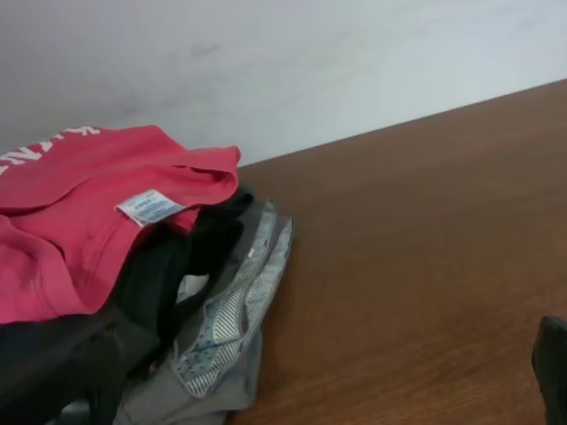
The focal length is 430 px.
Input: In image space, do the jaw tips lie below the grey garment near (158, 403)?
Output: No.
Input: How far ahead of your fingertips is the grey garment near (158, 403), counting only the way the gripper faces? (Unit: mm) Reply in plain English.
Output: Estimated 88 millimeters.
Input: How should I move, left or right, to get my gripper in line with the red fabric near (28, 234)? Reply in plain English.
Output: Left, no doubt.
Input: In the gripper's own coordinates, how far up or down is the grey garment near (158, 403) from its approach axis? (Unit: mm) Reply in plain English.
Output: Shift 138 millimeters down.
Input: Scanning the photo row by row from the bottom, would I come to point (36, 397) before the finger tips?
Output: Yes.
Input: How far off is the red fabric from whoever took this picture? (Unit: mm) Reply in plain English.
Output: Around 265 millimeters.
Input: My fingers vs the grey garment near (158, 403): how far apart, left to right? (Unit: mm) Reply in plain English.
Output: That's 97 millimeters to the left.
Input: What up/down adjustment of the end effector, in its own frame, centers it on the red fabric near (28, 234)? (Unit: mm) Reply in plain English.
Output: Shift 69 millimeters down.
